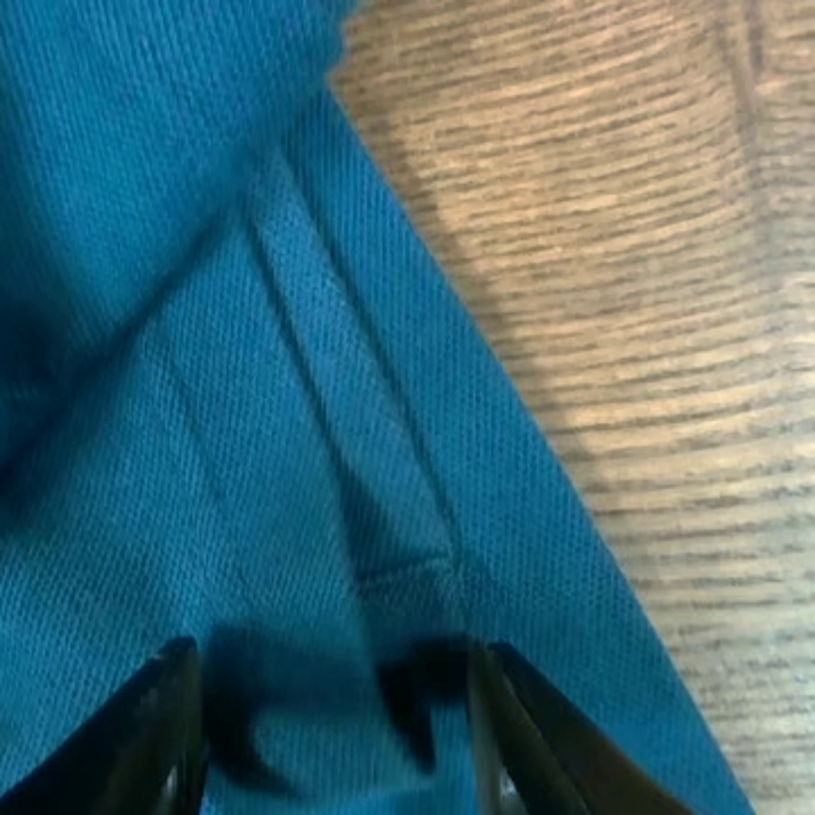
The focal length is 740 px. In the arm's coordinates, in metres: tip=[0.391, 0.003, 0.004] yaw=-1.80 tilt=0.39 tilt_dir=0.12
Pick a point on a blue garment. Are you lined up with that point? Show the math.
Blue garment: pixel (78, 408)
Spot straight below the gripper: (356, 655)
Gap right in the picture ≈ -0.041 m
Gap up in the picture ≈ 0.032 m
Picture right, in the arm's axes = (cos(yaw), sin(yaw)) = (cos(-1.80), sin(-1.80)) = (-0.227, -0.974)
Picture up, in the arm's axes = (-sin(yaw), cos(yaw)) = (0.974, -0.227)
Move = gap right * picture right + gap up * picture up = -0.041 * (-0.227, -0.974) + 0.032 * (0.974, -0.227) = (0.040, 0.033) m
Goal = tip + move = (0.391, 0.003) + (0.040, 0.033) = (0.431, 0.036) m
Length of the move = sqrt(0.040^2 + 0.033^2) = 0.052 m
Lined up (within 0.02 m)? 0.052 >= 0.02, so no
